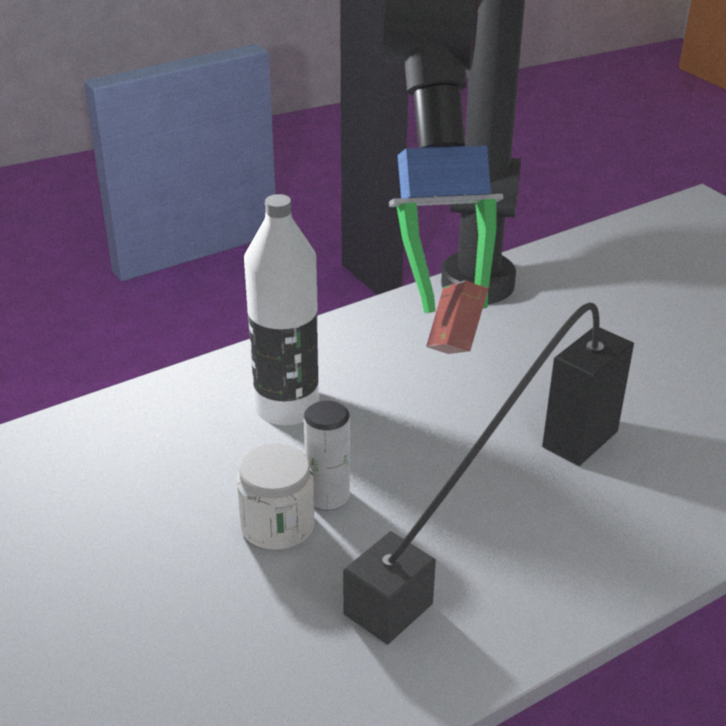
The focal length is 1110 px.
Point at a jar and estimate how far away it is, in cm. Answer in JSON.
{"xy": [276, 496], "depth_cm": 124.2}
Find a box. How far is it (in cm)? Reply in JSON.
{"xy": [457, 317], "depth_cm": 120.1}
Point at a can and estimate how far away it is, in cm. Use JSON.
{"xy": [328, 452], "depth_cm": 128.7}
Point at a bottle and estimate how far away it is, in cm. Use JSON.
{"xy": [282, 316], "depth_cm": 137.3}
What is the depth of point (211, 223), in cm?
308.6
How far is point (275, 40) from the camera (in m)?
3.756
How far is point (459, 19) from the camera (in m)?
1.200
